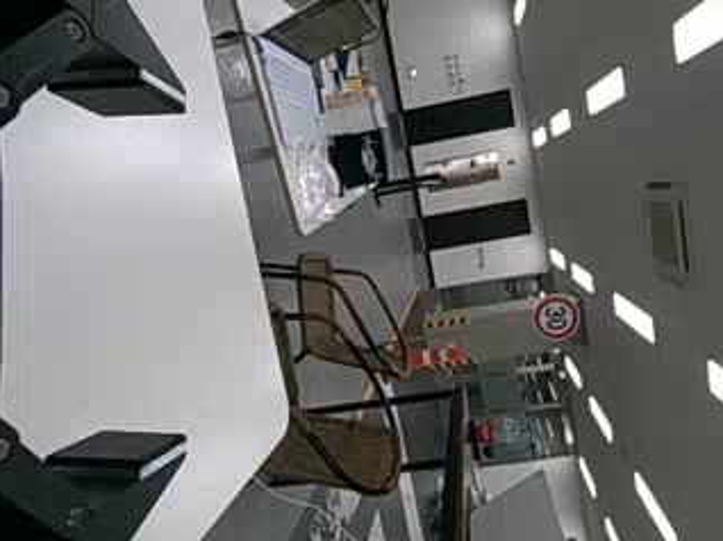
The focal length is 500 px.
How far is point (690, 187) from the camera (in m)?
3.585
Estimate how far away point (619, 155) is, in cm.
498.8
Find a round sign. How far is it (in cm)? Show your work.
Position in the image: (558, 312)
Opposite edges: (535, 318), (578, 318)
Apparent size = 578 - 535 = 43 px
Actual size ~ 43.5 cm
Depth = focal length * actual size / apparent size = 500 * 43.5 / 43 = 505.8 cm
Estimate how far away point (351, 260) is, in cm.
504.3
